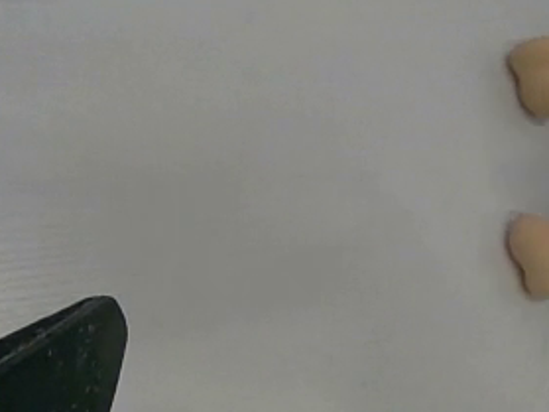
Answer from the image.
In the real scene, the spot at (10, 133) and the spot at (302, 361) are separated by 181 millimetres, point to point.
The spot at (272, 93) is at a depth of 439 millimetres.
The camera's distance to the spot at (10, 133) comes out to 376 millimetres.
Measured from the camera, the spot at (437, 247) is 461 millimetres away.
From the viewpoint of this photo, the spot at (380, 176) is 457 millimetres away.
The estimated depth of the spot at (343, 326) from the camera is 422 millimetres.
The range from the camera to the spot at (302, 361) is 407 millimetres.
